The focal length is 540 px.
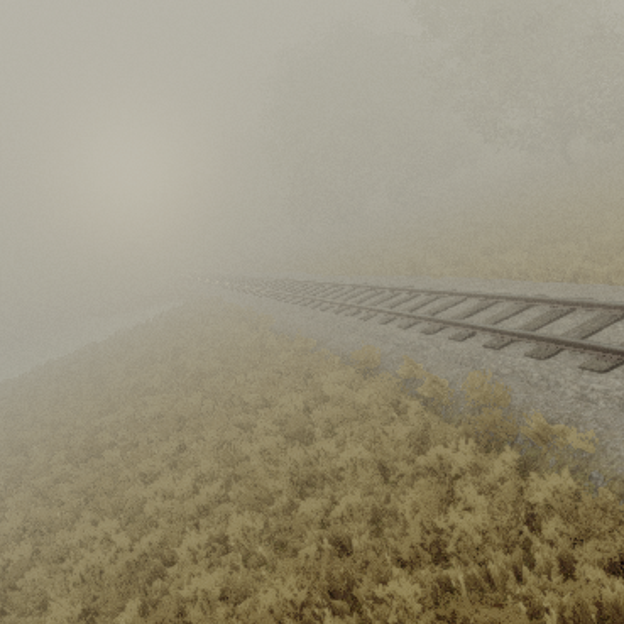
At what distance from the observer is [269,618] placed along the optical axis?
6402 mm

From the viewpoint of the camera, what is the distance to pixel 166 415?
15.3 meters

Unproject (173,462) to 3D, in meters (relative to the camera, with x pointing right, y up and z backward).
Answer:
(-3.34, -3.56, -12.91)

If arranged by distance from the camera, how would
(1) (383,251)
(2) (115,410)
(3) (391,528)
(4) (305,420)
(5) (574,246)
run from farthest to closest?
(1) (383,251), (2) (115,410), (5) (574,246), (4) (305,420), (3) (391,528)

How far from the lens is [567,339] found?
386 inches

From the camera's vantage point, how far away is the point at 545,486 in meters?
6.84

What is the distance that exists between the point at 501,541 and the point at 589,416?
246cm

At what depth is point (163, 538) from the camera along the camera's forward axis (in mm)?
8917

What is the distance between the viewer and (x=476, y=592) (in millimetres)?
6502

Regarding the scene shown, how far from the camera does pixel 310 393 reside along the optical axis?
13078mm

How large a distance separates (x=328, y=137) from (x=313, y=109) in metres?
2.97

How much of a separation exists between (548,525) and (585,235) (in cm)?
1441

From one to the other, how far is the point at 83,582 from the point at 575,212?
2047 cm

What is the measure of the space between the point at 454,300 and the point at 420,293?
81.2 inches

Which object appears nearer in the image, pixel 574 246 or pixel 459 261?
pixel 574 246

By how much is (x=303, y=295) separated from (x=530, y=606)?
19.6 metres

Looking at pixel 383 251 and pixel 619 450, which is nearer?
pixel 619 450

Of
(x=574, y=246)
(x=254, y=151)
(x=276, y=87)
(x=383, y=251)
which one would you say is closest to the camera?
(x=574, y=246)

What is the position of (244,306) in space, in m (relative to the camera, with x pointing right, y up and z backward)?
(-3.81, 0.33, -29.58)

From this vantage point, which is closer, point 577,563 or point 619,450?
point 577,563
